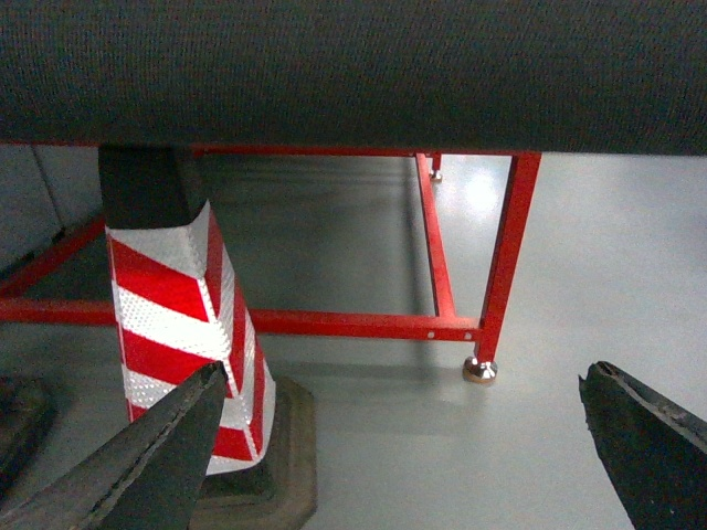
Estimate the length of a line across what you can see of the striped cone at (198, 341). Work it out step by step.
Physical span: about 20.0 cm
Edge pixels: (123, 361), (253, 328)
Span in pixels = sqrt((253 - 123)^2 + (361 - 328)^2) = 134 px
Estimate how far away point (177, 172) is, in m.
0.527
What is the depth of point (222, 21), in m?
0.144
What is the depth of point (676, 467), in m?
0.073
